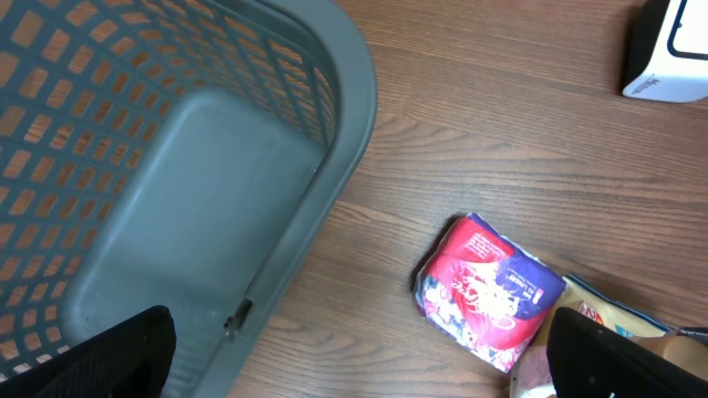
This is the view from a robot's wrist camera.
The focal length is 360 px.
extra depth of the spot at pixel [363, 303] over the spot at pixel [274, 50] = 0.210 m
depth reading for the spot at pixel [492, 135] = 0.454 m
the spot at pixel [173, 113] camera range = 0.447 m
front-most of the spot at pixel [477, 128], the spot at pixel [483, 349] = the spot at pixel [483, 349]
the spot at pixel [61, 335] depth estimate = 0.432 m
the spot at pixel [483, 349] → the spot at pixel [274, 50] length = 0.352 m
